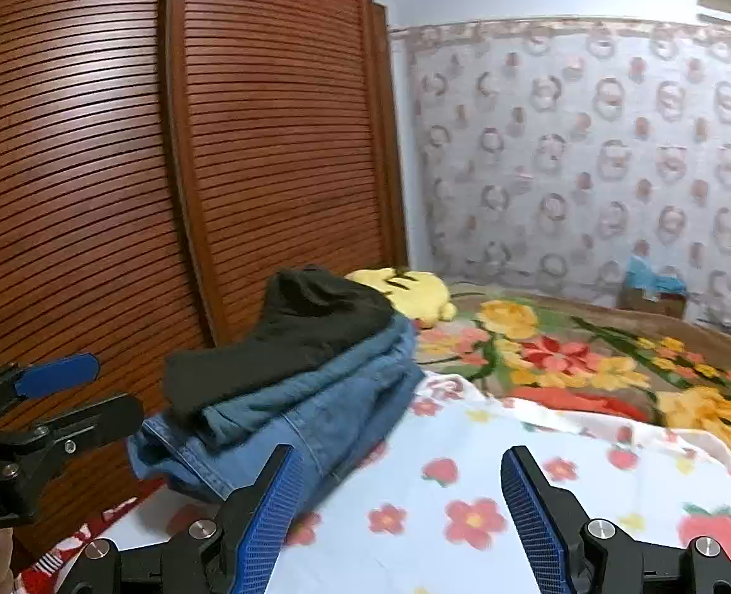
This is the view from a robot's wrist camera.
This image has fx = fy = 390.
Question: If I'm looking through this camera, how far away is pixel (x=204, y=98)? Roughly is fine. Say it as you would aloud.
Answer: eighty-one centimetres

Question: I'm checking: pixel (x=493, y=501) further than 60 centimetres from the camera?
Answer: no

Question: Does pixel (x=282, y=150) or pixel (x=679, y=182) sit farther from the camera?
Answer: pixel (x=679, y=182)

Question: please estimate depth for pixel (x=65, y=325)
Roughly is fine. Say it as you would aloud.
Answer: sixty-three centimetres

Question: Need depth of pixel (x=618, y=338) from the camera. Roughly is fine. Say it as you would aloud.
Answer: ninety-six centimetres

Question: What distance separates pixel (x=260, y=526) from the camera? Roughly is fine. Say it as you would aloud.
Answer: eight centimetres

